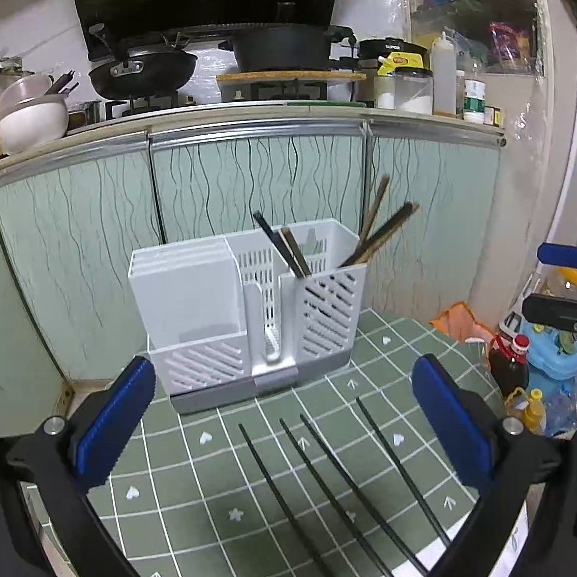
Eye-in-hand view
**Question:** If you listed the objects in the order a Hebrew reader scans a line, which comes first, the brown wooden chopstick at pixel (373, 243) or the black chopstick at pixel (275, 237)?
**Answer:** the brown wooden chopstick

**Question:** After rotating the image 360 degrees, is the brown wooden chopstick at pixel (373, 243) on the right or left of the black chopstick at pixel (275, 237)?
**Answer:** right

